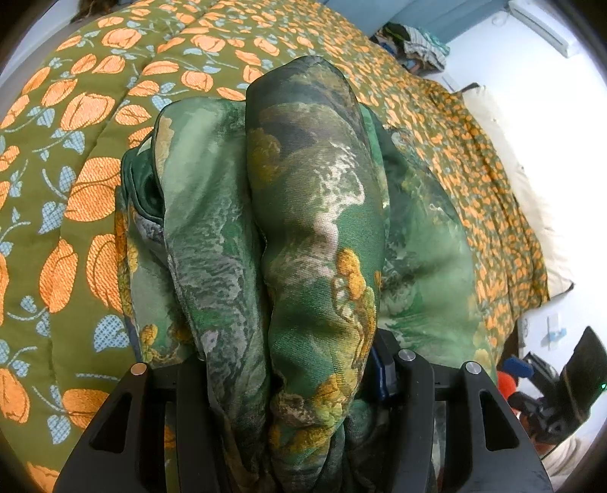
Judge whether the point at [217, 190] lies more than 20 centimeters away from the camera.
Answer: No
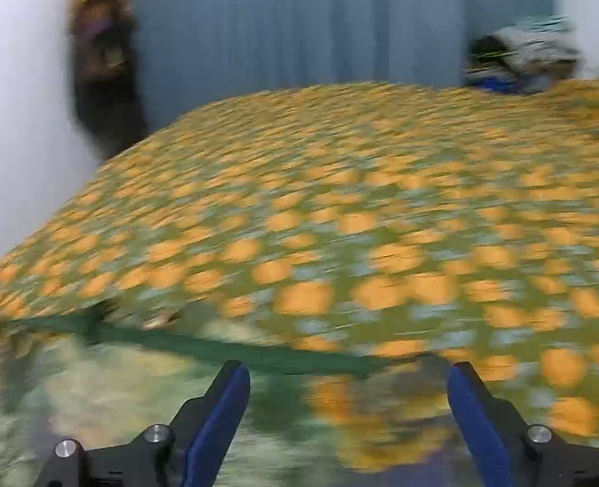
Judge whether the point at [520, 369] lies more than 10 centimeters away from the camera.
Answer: Yes
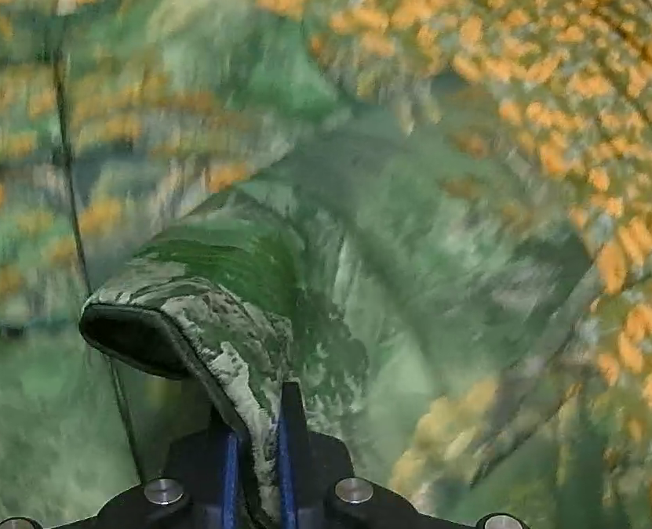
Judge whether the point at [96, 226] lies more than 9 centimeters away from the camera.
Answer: Yes
